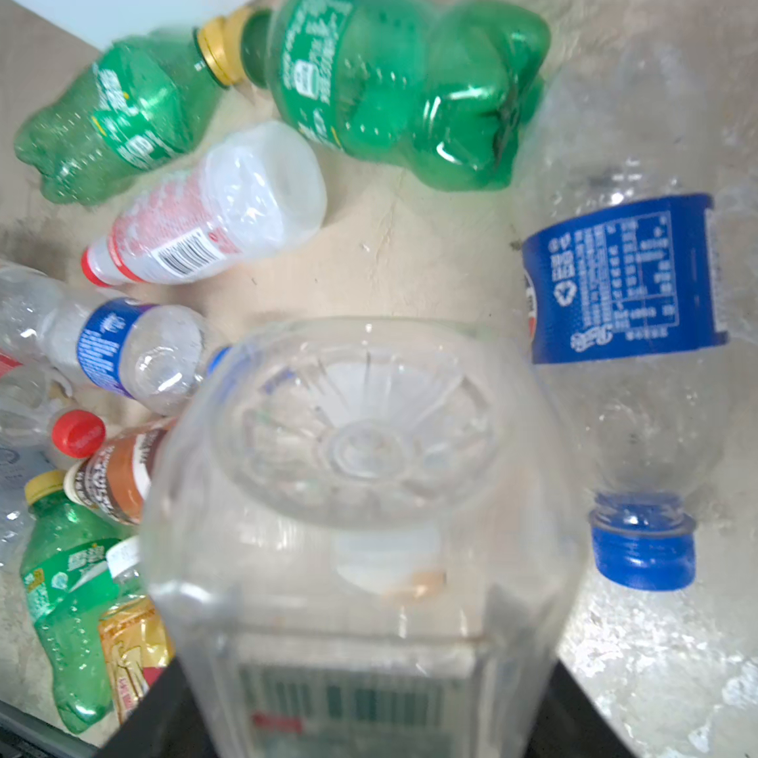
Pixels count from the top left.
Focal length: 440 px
Operator: A hand reaching in from which edge of the photo is less likely to knock the green bottle located at (70, 588), left or right?
Robot: right
Operator: Which horizontal direction in the camera image points from the blue-labelled bottle located at (617, 156) toward the green bottle located at (70, 588): left or right?
Robot: left
Operator: Relative to the blue-labelled bottle located at (617, 156), does the green bottle located at (70, 588) belong to the foreground or the background of the shot?
Robot: the background
Operator: Which vertical edge of the frame is the closest one to the blue-labelled bottle located at (617, 156), right or left?
Robot: right
Operator: Does the green bottle located at (70, 588) fall short of being as far from the camera as the blue-labelled bottle located at (617, 156)?
Robot: no
Operator: Using the usual image convention with the origin at the top-left corner, which has a smaller row index: the green bottle located at (70, 588) or the blue-labelled bottle located at (617, 156)?
Robot: the blue-labelled bottle
